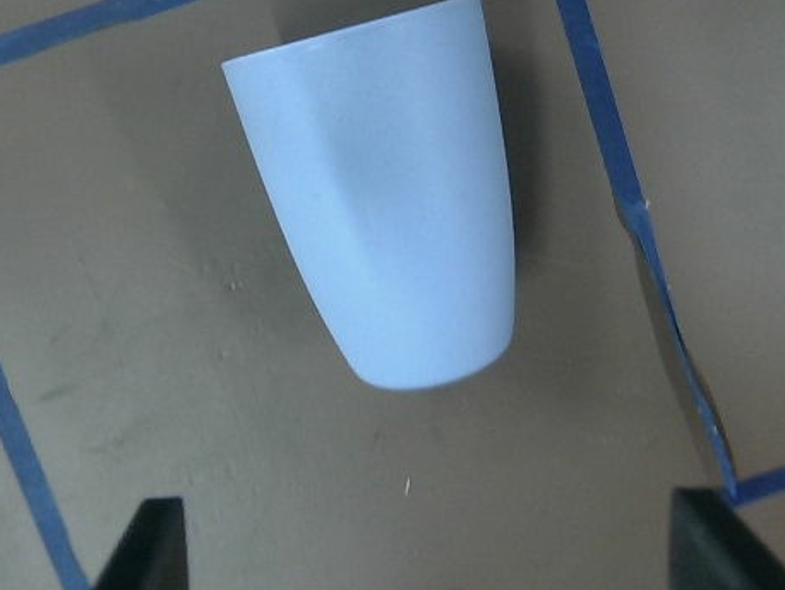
### Horizontal and vertical move so the jaws point at the cup at pixel (369, 119)?
Slide 0.011 m to the left and 0.080 m up.

### How far ahead along the tool axis is the cup at pixel (369, 119) from the TCP?
0.064 m more.

